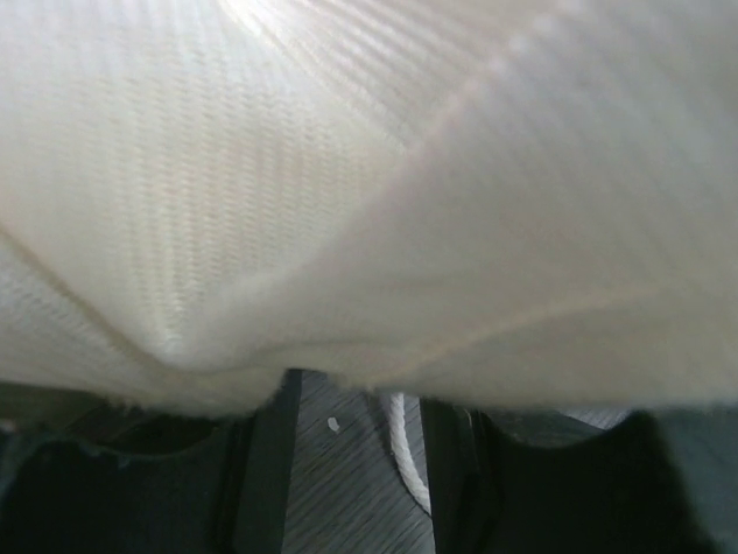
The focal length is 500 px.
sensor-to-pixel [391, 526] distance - 166 mm
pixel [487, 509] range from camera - 69 mm
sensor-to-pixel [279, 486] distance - 105 mm
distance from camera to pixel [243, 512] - 74 mm
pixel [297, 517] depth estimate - 160 mm
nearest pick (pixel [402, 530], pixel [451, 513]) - pixel [451, 513]
